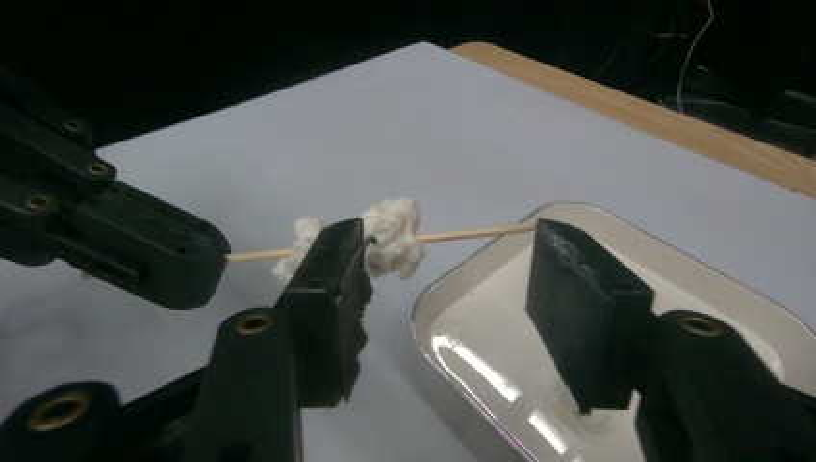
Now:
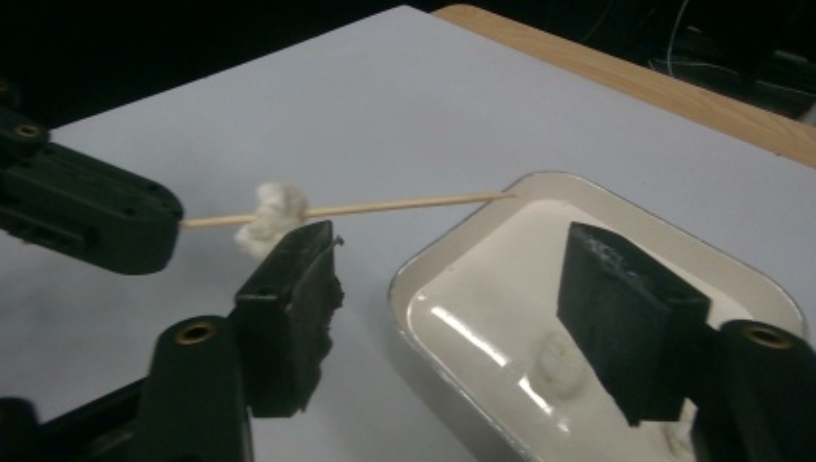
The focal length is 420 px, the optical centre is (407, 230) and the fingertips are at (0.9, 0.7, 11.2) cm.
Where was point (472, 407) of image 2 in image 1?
[492, 429]
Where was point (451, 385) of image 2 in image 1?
[472, 405]
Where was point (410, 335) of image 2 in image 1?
[434, 356]
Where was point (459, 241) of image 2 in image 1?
[479, 268]
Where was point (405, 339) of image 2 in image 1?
[429, 362]
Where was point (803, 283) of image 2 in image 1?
out of view
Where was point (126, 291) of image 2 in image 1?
[163, 322]
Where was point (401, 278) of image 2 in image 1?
[425, 302]
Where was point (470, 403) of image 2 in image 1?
[489, 421]
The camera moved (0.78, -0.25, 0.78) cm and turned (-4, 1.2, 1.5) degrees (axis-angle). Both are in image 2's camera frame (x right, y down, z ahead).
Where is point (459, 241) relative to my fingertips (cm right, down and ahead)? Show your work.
In image 1: (479, 268)
Lens distortion: small, but there's too little parallax to triangulate reliably
Depth by eye ≈ 23.2 cm
Right of the camera = (x - centre x) * depth / focal length = (459 - 407) * 23.2 / 420 = 2.9 cm
Down from the camera = (y - centre y) * depth / focal length = (241 - 230) * 23.2 / 420 = 0.6 cm
Offset = (right, down, depth) - fingertips = (2.9, 0.6, 23.2) - (0.9, 0.7, 11.2) = (2.0, -0.1, 12.0) cm
Between the fingers? no
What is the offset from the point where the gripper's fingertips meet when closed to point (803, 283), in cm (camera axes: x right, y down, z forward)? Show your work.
In image 1: out of view, so can't triangulate
Depth by eye ≈ 21.9 cm
Right of the camera ≈ 20.9 cm
Down from the camera ≈ 2.8 cm
Offset = (right, down, depth) - fingertips = (20.9, 2.8, 21.9) - (0.9, 0.7, 11.2) = (20.0, 2.1, 10.7) cm
Between the fingers? no
